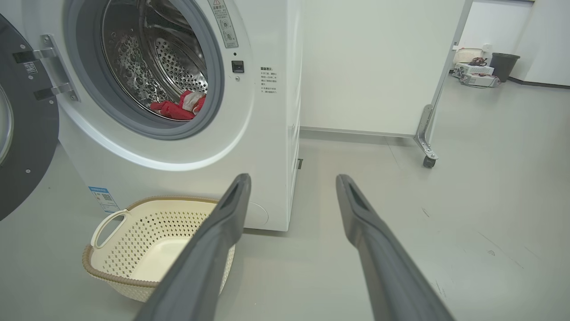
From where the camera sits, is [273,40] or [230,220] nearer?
[230,220]

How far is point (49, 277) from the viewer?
1.616 ft

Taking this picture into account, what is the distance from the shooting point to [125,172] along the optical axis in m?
0.530

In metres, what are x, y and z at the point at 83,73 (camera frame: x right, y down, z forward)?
(-0.396, -0.171, 0.417)

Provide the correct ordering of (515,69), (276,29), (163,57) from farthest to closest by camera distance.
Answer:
(515,69) > (163,57) > (276,29)

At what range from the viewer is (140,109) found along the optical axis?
20.47 inches

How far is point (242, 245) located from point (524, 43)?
131.56 inches

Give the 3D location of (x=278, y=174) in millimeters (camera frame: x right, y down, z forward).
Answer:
(-12, 32, 480)

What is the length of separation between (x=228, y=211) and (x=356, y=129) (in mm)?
1036

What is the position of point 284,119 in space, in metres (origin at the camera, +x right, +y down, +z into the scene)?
(0.002, -0.074, 0.407)

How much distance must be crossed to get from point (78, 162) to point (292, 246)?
58.1cm

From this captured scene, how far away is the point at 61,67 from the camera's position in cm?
41.0

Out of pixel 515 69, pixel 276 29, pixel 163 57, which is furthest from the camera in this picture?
pixel 515 69

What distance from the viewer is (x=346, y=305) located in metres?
0.461

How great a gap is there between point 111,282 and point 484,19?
3400 millimetres

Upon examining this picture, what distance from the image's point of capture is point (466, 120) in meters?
1.314

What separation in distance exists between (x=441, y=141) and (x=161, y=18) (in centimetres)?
127.6

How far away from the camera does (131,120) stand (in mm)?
473

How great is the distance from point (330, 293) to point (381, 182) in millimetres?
476

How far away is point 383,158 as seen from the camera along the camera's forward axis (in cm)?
94.6

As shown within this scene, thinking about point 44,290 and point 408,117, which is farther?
point 408,117

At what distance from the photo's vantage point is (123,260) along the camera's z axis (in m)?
0.485

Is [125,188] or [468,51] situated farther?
[468,51]
